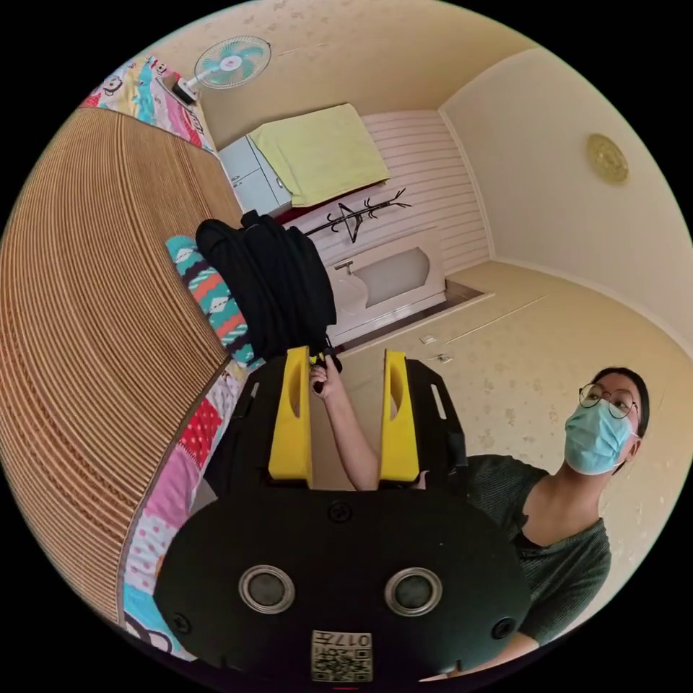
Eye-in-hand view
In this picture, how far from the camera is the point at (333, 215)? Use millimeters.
2398 millimeters
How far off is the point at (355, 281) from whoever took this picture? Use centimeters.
282.4 centimeters
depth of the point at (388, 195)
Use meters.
2.335 meters
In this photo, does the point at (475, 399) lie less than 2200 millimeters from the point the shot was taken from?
yep
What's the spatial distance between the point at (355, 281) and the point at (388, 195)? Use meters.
1.369 meters
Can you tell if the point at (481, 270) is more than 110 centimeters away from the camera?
yep
